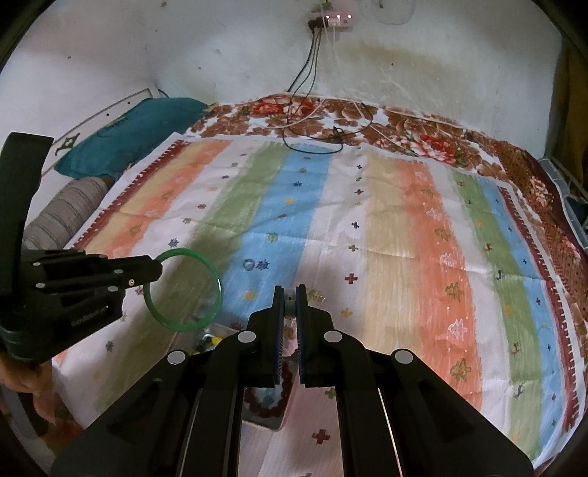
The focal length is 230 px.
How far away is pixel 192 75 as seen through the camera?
82.4 cm

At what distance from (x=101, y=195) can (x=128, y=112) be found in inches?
21.59

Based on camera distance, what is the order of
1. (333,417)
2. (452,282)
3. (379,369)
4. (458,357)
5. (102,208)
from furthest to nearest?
(102,208) > (452,282) > (458,357) > (333,417) > (379,369)

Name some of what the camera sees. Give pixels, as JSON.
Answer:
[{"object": "pale beaded bracelet", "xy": [291, 330]}]

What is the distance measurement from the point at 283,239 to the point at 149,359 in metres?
0.297

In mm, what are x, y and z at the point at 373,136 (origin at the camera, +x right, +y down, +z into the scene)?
(269, -349, 676)

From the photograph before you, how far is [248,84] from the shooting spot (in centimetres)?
83.2

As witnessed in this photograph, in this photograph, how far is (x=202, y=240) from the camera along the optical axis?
1.311 feet

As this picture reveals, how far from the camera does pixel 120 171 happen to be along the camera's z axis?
561 millimetres

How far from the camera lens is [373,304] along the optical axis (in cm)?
30.1

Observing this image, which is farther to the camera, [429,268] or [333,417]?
[429,268]

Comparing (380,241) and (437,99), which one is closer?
(380,241)

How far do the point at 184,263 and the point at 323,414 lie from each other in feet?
1.044

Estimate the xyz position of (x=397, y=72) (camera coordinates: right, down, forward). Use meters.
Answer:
(0.407, -0.658, 0.637)

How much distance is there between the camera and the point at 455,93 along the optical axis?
0.596m

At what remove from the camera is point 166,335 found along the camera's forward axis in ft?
0.874

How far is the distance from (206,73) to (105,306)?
45.49 inches

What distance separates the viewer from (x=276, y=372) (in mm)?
67
